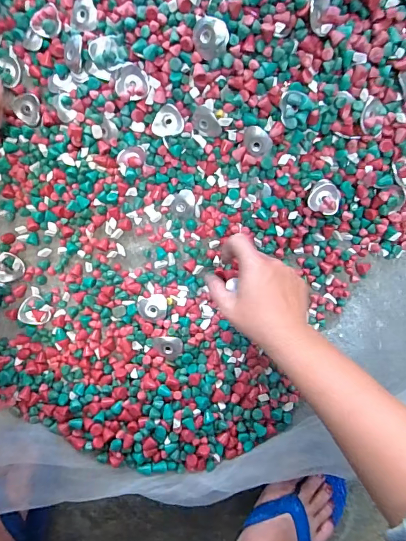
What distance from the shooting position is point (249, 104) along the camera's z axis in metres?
0.400

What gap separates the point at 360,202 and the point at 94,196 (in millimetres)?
321

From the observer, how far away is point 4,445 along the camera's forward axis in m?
0.440

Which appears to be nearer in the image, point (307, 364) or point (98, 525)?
point (307, 364)

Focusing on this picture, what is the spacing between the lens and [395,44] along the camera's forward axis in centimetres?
38.7

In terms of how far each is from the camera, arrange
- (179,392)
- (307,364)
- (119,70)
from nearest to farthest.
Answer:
(307,364) → (119,70) → (179,392)

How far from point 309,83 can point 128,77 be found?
193mm

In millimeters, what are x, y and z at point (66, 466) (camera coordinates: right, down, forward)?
(-162, 233, 448)

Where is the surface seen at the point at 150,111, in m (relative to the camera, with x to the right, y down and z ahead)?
(-0.059, -0.180, 0.425)

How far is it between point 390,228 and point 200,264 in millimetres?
233

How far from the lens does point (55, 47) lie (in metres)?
0.436

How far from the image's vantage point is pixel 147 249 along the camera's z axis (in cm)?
46.7

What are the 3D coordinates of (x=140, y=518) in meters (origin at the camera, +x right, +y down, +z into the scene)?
(-0.081, 0.322, 0.490)

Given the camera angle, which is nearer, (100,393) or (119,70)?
(119,70)

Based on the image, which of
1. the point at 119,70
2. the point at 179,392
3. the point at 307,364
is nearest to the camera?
the point at 307,364

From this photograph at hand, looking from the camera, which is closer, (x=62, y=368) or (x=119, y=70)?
(x=119, y=70)

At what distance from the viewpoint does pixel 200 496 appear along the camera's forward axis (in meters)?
0.442

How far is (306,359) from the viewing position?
1.056 feet

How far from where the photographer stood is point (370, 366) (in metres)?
0.463

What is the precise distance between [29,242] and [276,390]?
35.2 cm

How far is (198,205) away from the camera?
461 millimetres

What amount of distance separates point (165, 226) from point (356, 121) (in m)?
0.246

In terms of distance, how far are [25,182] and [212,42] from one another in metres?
0.269
